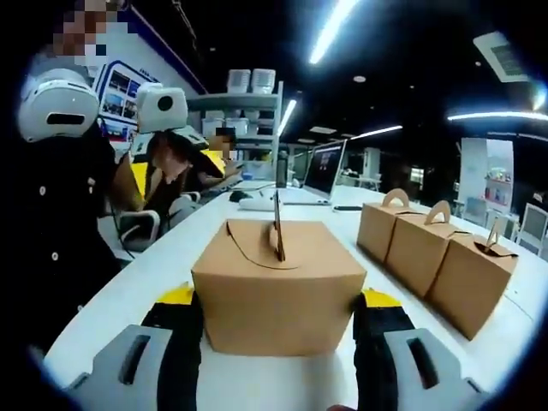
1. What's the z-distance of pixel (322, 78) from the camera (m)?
2.72
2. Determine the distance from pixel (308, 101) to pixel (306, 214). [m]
4.28
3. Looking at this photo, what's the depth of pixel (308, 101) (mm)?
3860
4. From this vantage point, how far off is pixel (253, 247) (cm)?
11
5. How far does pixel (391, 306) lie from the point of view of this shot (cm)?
7
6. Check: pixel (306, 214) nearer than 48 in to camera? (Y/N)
Y
